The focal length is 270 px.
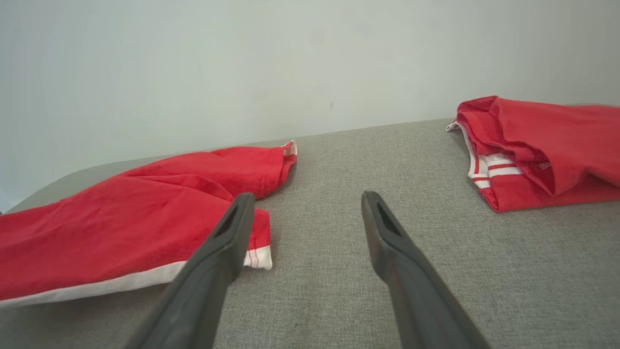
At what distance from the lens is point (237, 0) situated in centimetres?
48.7

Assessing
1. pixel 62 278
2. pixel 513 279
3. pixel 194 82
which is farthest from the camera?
pixel 194 82

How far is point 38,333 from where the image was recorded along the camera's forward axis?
0.211m

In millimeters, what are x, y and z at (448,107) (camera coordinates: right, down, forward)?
(271, -130, 521)

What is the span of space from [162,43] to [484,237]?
25.02 inches

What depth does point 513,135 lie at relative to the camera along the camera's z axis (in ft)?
0.769

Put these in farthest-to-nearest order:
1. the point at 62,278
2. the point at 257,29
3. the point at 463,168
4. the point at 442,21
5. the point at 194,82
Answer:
1. the point at 194,82
2. the point at 257,29
3. the point at 442,21
4. the point at 463,168
5. the point at 62,278

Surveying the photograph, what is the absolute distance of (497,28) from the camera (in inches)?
17.36

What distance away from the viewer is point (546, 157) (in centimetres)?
18.9

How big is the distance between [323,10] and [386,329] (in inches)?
19.43

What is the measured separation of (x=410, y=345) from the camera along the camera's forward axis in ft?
0.210

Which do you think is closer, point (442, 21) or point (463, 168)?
point (463, 168)

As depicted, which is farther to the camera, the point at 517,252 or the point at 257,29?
the point at 257,29

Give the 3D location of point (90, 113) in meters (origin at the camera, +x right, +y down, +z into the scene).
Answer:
(-0.538, -0.149, 0.661)

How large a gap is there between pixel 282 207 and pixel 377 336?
0.142 meters

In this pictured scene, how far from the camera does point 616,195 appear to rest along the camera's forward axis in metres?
0.191

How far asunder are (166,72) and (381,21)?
44.6cm

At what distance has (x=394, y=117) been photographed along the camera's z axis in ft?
1.802

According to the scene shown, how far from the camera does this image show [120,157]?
28.02 inches

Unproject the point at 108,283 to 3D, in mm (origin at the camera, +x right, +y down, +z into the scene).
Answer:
(-142, 77, 192)

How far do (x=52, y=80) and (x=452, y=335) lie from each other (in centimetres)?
90.2

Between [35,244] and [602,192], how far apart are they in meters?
0.431

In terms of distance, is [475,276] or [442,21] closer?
[475,276]
